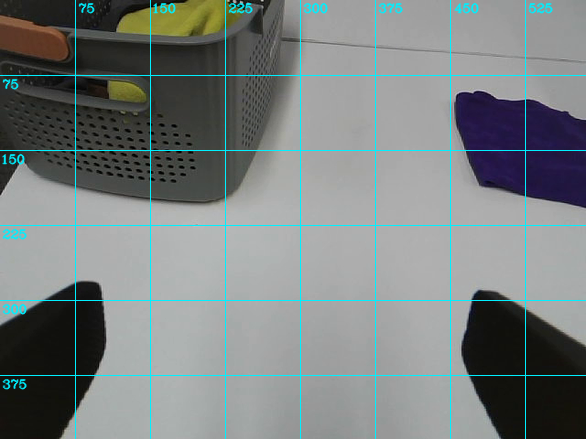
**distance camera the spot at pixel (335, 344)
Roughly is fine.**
0.36 m

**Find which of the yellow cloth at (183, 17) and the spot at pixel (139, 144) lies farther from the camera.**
the yellow cloth at (183, 17)

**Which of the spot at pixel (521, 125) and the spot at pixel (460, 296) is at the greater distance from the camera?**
the spot at pixel (521, 125)

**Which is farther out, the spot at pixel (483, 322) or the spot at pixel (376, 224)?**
the spot at pixel (376, 224)

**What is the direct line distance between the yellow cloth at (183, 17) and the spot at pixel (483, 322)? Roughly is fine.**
0.46 m

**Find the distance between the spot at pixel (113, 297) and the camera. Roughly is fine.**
0.38 m

